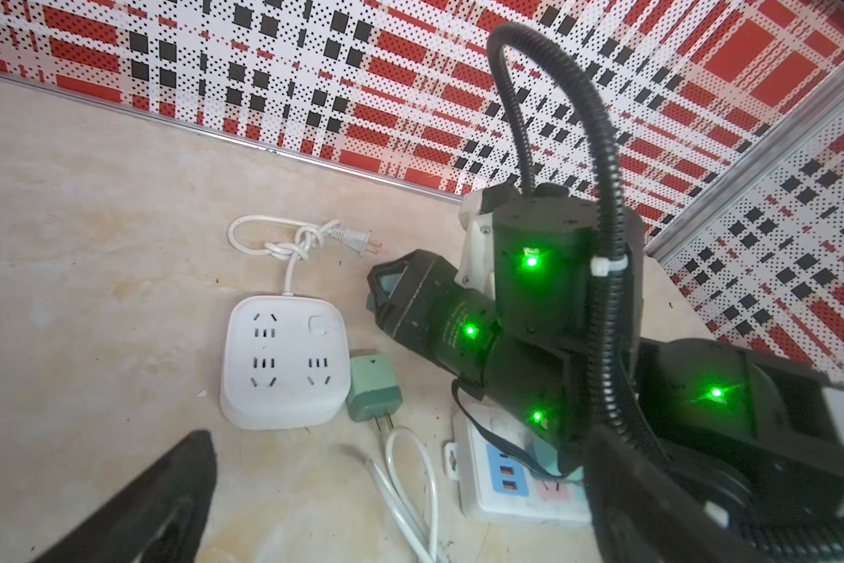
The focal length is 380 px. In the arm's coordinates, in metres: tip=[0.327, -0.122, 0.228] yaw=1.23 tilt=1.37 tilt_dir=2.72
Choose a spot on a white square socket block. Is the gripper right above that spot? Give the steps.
White square socket block: pixel (283, 359)
Going straight down, the gripper lands: below the image
Error right in the image ≈ -0.023 m
Error up in the image ≈ 0.135 m
Image right, in the arm's axes = (cos(yaw), sin(yaw)) = (cos(1.23), sin(1.23)) = (0.334, 0.942)
Image up, in the arm's axes = (-sin(yaw), cos(yaw)) = (-0.942, 0.334)
Move = error right × image right + error up × image up = -0.023 × (0.334, 0.942) + 0.135 × (-0.942, 0.334) = (-0.135, 0.023) m
New position = tip + move = (0.327, -0.122) + (-0.135, 0.023) = (0.192, -0.099) m
Length of the move = √((-0.135)² + 0.023²) = 0.137 m
Lined up (within 0.02 m)? 0.137 ≥ 0.02, so no
